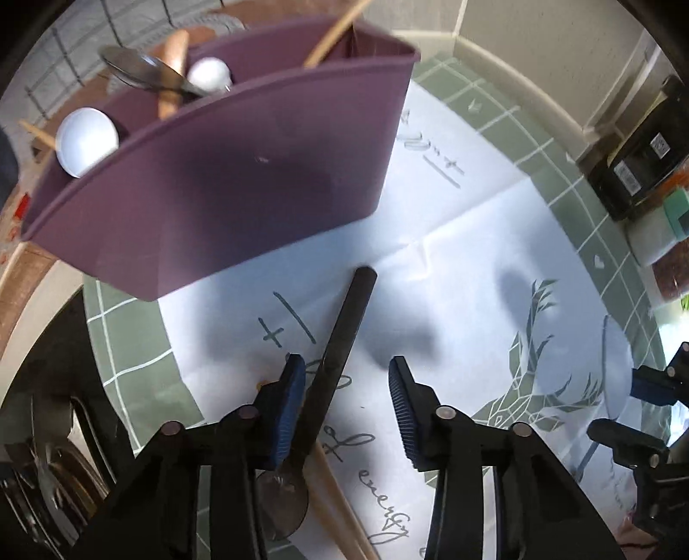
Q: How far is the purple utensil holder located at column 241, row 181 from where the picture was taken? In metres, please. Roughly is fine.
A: 0.09 m.
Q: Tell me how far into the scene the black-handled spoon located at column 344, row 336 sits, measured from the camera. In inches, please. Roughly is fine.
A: 5 in.
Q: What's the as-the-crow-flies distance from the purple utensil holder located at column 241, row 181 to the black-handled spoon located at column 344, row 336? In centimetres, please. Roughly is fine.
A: 9 cm.
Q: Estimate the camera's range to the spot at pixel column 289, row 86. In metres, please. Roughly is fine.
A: 0.06 m.
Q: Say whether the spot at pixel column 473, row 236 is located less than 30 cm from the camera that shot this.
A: Yes.
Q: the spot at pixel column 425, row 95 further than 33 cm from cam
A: No.
